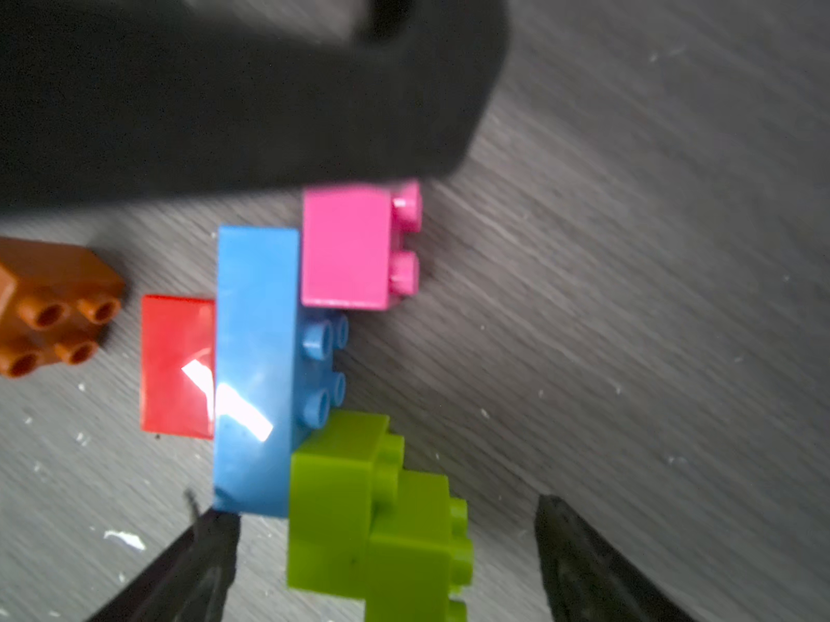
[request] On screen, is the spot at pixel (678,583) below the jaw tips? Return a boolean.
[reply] True.
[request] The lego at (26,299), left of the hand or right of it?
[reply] Left, judging by the image.
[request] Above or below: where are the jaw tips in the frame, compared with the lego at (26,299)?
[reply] The jaw tips appear below the lego at (26,299) in the frame.
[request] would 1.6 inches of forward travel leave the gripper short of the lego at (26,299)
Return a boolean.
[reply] False
